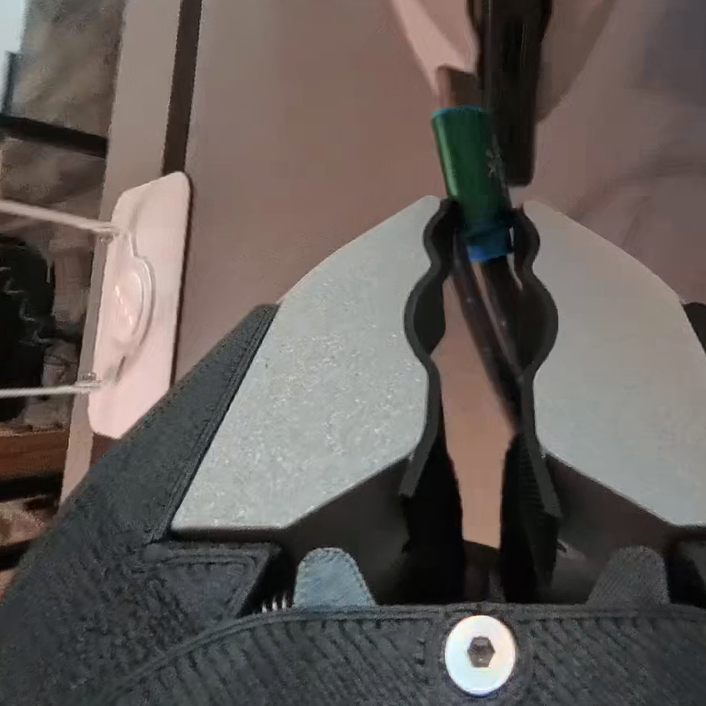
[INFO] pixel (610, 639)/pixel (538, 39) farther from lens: pixel (538, 39)
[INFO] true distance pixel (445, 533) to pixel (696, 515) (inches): 9.1
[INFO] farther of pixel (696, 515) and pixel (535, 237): pixel (535, 237)
